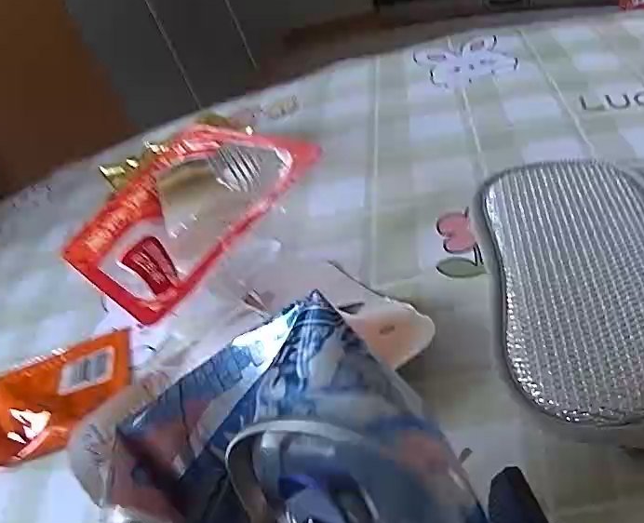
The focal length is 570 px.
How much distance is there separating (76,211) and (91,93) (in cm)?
61.3

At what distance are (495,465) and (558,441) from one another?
0.025 metres

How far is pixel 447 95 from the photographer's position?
410 mm

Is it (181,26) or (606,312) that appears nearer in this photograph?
(606,312)

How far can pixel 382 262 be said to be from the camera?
29.4 centimetres

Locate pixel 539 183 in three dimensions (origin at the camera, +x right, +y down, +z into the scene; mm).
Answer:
(106, -41, 268)

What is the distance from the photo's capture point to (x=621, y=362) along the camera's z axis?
0.601 feet

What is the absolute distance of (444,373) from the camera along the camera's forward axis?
23.0 cm

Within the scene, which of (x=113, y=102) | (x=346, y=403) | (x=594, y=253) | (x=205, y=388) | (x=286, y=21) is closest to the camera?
(x=346, y=403)

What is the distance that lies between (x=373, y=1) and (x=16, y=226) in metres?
1.723

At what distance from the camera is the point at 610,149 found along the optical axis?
0.303m

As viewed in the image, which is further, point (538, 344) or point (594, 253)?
point (594, 253)

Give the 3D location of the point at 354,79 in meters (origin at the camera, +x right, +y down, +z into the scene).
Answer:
(0.026, -0.160, 0.486)

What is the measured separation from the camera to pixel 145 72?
129.2cm

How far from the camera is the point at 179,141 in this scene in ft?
1.243

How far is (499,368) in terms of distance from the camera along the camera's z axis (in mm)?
206

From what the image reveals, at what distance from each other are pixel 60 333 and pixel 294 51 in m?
1.871

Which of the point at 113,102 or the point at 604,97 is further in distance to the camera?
the point at 113,102

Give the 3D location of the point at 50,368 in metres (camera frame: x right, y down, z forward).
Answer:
(-0.170, 0.061, 0.325)

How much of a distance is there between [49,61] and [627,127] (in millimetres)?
936

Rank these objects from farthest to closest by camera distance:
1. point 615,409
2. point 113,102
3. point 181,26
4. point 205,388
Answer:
point 181,26
point 113,102
point 615,409
point 205,388

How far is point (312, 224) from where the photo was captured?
0.340m

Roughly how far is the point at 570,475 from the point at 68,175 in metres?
0.569
